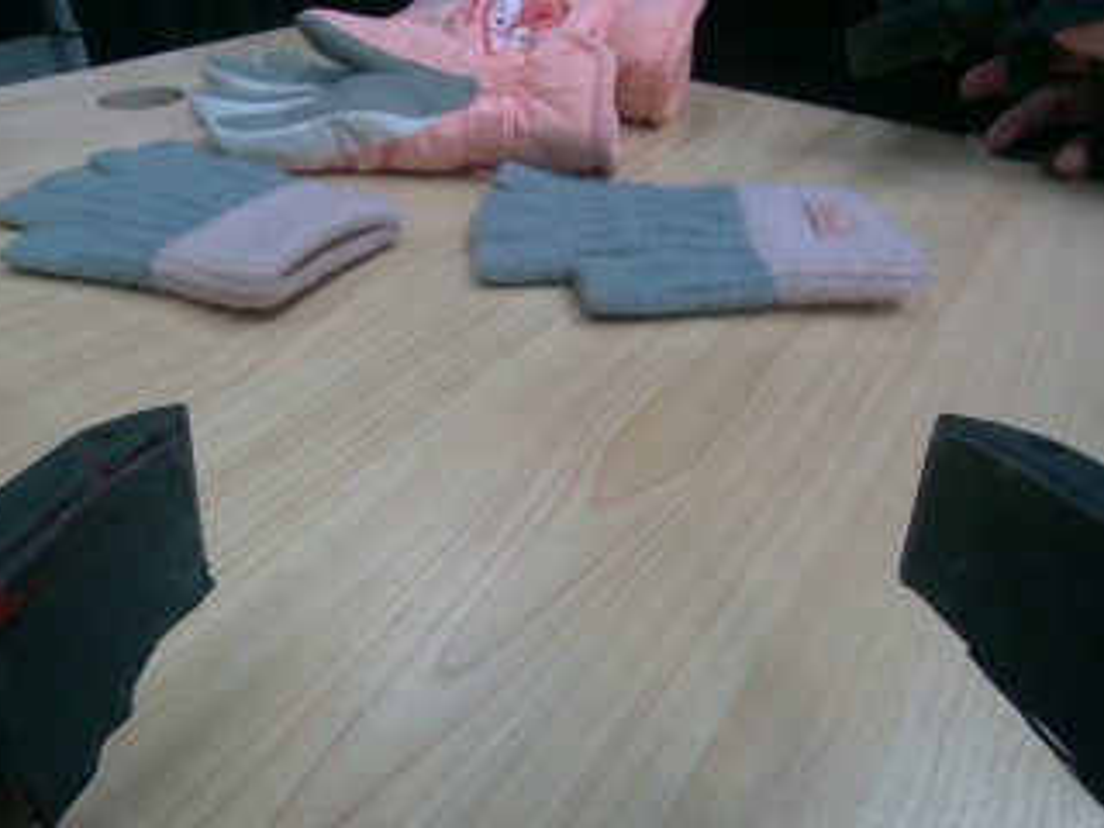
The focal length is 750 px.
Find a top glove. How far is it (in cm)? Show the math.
Position in the image: (419, 105)
Endpoints: (201, 93), (612, 93)
Size in pixels = 612 − 201 = 411 px
Physical size ≈ 19.7 cm
Depth = focal length × physical size ÷ size in pixels = 750 × 19.7 ÷ 411 = 35.9 cm
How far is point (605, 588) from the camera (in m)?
0.162
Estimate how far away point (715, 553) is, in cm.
17.1
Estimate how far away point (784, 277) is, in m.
0.252
